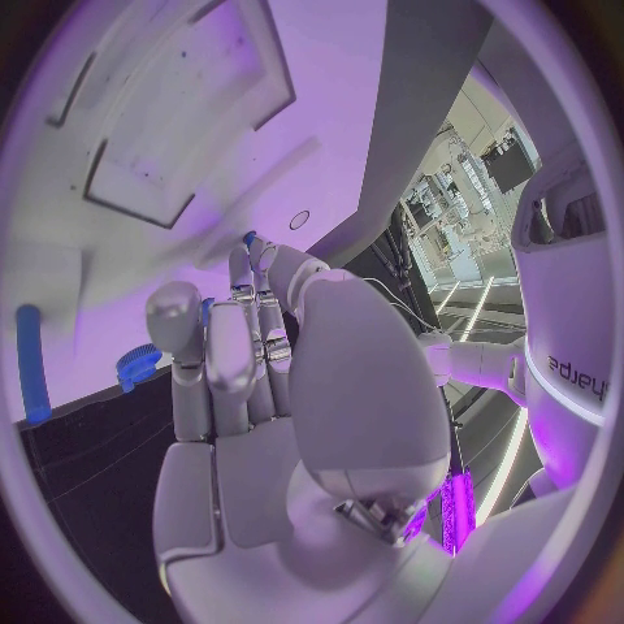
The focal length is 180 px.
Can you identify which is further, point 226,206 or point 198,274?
point 198,274

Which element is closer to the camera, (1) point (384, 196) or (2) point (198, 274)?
(2) point (198, 274)

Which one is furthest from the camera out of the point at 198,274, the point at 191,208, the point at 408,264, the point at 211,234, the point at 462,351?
the point at 408,264

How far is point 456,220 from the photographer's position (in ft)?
8.022

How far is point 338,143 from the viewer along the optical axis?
105 mm

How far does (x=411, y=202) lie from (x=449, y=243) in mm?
1125

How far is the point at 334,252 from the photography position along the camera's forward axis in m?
0.400

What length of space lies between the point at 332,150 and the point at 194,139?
0.101 metres

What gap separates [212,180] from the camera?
0.071 metres

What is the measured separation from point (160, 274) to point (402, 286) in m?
0.734

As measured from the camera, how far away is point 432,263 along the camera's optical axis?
3.241 m

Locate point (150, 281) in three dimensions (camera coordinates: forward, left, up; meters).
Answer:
(0.094, 0.109, 0.017)

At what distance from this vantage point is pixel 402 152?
0.168 metres

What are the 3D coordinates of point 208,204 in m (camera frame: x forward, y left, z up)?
(0.082, 0.054, 0.048)

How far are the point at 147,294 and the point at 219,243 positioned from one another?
0.213 feet

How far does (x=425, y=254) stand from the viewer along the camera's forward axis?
3300 mm

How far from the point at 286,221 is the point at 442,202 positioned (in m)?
4.044

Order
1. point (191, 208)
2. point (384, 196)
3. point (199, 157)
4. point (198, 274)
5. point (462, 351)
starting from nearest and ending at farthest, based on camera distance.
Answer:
point (199, 157) → point (191, 208) → point (198, 274) → point (384, 196) → point (462, 351)

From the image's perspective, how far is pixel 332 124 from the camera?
0.284 ft

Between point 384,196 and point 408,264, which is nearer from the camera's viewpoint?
point 384,196

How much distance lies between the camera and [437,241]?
3040 millimetres

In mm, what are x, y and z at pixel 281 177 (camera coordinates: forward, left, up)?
(102, 16, 71)

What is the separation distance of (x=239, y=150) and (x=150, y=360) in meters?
0.210
